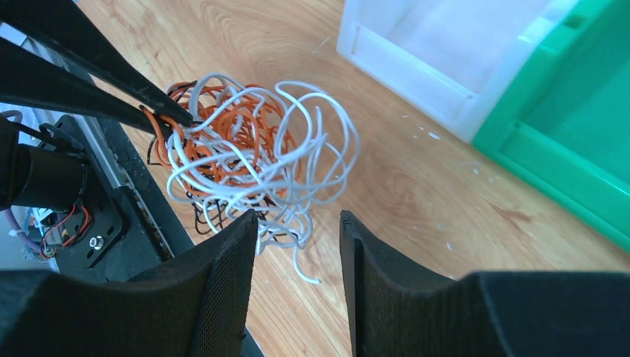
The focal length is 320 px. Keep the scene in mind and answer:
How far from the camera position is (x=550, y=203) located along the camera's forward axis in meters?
0.198

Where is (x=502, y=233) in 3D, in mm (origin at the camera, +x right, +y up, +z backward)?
(123, -37, -205)

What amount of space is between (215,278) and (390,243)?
0.549 feet

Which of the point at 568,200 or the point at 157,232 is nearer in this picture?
the point at 568,200

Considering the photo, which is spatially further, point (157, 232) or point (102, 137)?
point (102, 137)

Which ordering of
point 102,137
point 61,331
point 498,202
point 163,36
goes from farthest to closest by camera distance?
point 102,137 > point 163,36 > point 498,202 > point 61,331

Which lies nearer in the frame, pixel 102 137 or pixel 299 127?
pixel 299 127

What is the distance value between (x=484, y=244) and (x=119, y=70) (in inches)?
8.68

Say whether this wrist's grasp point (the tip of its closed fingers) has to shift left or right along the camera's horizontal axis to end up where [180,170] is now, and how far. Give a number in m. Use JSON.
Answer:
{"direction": "left", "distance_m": 0.049}

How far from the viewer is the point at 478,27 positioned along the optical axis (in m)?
0.236

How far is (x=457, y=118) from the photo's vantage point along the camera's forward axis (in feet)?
0.637

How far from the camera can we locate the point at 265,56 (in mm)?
310

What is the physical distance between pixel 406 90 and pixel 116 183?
32.5 centimetres

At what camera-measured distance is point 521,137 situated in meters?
0.172

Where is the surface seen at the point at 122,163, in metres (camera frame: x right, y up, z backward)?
(-0.229, 0.015, -0.384)

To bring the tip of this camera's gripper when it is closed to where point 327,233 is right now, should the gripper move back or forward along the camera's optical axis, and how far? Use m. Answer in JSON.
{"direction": "forward", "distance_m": 0.100}

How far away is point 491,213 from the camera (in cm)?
21.0

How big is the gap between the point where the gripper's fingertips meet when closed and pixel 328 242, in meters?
0.105

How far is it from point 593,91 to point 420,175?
0.380ft

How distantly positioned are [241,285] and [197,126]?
2.91 inches

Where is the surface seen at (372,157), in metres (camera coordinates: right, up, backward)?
(0.047, 0.015, -0.248)

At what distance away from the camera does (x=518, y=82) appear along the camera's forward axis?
0.524ft

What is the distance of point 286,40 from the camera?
30.4 centimetres

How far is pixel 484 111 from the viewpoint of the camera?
180 millimetres

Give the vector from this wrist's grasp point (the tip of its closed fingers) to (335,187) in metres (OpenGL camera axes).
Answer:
(0.024, 0.011, -0.106)

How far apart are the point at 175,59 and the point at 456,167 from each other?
315mm

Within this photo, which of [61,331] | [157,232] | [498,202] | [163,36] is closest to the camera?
[61,331]
